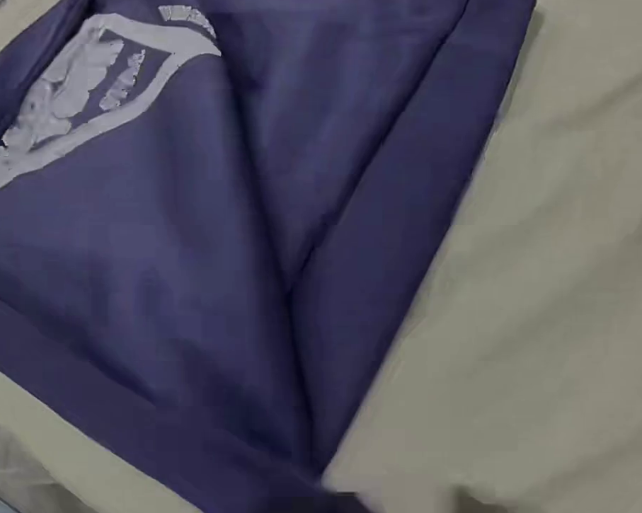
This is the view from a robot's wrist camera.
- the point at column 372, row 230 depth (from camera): 19 cm.
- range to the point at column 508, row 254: 17 cm.
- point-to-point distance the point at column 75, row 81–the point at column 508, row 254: 36 cm.
